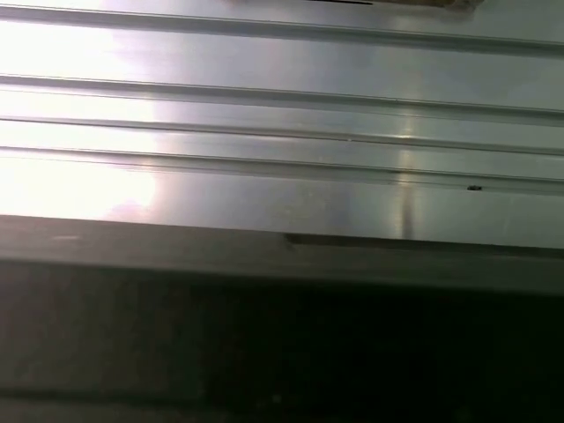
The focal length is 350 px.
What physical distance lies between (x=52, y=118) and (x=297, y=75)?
0.146 meters

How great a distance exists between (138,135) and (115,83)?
0.031 m

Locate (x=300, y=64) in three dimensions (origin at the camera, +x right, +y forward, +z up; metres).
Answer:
(0.012, 0.200, 0.086)

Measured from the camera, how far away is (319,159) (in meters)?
0.214

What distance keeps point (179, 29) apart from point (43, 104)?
3.55 inches

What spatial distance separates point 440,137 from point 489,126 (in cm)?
3.1

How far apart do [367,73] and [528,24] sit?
0.096 m

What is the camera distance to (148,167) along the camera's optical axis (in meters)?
0.215

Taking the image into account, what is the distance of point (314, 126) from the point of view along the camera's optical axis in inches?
8.33

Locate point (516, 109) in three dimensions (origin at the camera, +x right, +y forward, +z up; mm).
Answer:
(143, 209, 64)

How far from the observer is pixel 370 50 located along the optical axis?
7.88 inches

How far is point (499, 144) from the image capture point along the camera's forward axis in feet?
0.708

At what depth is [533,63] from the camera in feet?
0.663

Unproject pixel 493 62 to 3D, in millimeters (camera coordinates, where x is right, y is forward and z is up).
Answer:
(124, 201, 89)

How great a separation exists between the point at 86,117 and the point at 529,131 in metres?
0.269

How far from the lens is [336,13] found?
0.652ft

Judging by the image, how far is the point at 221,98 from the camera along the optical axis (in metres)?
0.206

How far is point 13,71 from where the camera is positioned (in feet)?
0.641
